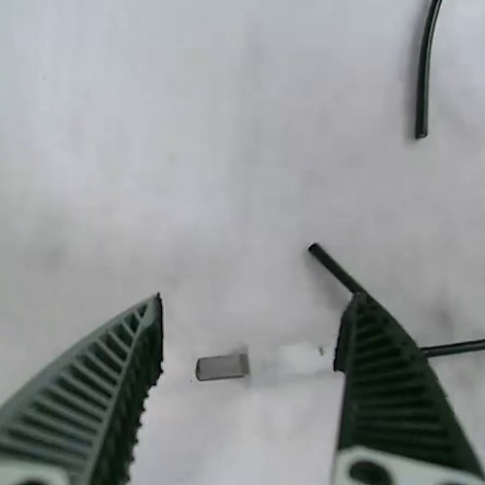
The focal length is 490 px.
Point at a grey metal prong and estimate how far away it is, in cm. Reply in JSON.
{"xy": [224, 368], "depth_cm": 16.3}
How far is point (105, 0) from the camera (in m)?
0.184
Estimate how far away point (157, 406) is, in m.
0.164
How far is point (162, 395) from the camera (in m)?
0.164
